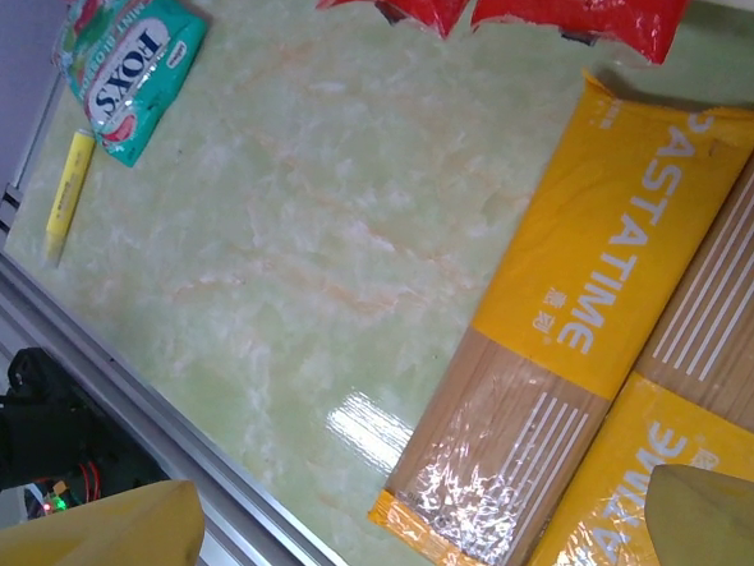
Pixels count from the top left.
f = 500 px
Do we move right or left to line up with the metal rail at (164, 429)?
To bring the tool in line with the metal rail at (164, 429), nudge it left.
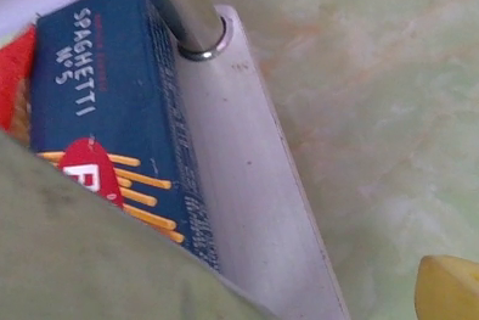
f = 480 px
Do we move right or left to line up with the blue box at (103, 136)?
To bring the tool in line with the blue box at (103, 136), nudge it left.
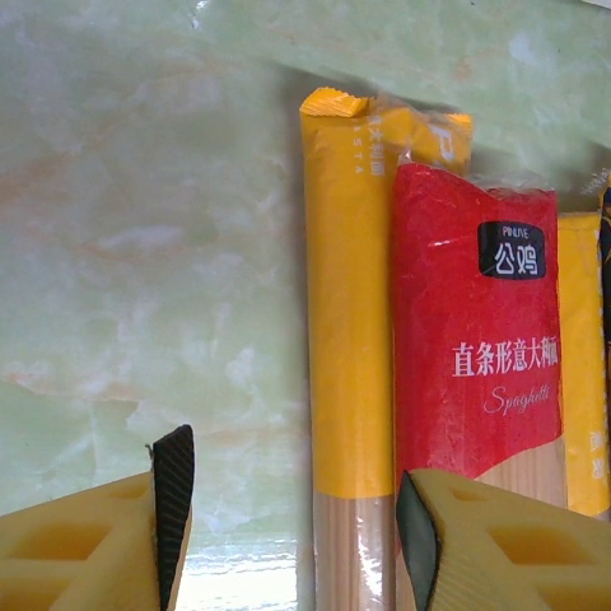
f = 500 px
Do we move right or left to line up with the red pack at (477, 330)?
To bring the tool in line with the red pack at (477, 330), nudge it right.
